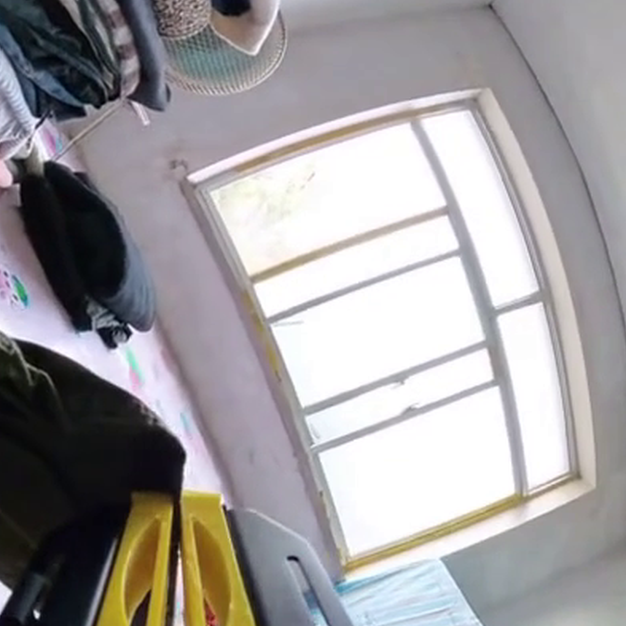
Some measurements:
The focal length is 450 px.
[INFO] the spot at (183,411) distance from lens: 2.06 meters
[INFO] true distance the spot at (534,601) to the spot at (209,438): 2.46 meters
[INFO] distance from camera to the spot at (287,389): 2.59 meters
